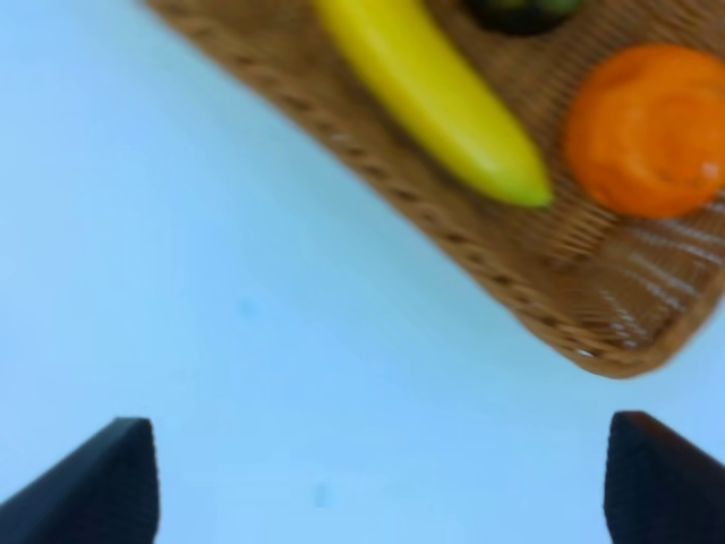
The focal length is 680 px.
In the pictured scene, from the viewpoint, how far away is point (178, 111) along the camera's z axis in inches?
12.26

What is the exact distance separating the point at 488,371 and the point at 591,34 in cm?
17.3

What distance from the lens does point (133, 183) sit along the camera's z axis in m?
0.311

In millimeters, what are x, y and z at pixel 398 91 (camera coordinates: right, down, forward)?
(15, -74, 272)

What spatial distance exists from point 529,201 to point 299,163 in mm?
108

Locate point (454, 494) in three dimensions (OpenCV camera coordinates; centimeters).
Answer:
(4.9, 11.4, 36.0)

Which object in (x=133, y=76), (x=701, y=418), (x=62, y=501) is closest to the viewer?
(x=62, y=501)

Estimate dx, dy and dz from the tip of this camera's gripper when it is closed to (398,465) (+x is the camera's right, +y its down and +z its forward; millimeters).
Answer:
(14, 66, 232)

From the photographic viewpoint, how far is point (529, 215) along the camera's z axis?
33.6 cm

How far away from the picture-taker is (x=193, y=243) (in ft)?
1.048

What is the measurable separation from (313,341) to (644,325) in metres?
0.151

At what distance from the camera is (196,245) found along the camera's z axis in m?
0.320

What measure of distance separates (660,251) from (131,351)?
24.9 centimetres

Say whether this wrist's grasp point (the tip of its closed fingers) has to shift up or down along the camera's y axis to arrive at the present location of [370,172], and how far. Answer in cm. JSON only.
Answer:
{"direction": "up", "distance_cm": 7.0}

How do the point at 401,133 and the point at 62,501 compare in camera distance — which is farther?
the point at 401,133

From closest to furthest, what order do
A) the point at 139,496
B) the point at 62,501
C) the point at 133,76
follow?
the point at 62,501
the point at 139,496
the point at 133,76

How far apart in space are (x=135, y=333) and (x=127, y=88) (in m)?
0.111

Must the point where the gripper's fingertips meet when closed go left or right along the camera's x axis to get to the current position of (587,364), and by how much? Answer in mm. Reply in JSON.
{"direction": "right", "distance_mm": 89}

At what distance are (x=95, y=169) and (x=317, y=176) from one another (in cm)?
10.0

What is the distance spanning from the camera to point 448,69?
0.894ft

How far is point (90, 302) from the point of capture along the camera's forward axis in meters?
0.315

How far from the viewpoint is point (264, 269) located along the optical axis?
1.071 ft

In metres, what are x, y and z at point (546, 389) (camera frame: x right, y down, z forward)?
(0.098, 0.059, 0.362)

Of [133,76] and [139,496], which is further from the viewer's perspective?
[133,76]

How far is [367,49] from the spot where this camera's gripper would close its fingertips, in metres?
0.190

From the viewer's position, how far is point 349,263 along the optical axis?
1.095 feet

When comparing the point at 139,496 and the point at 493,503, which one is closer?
the point at 139,496
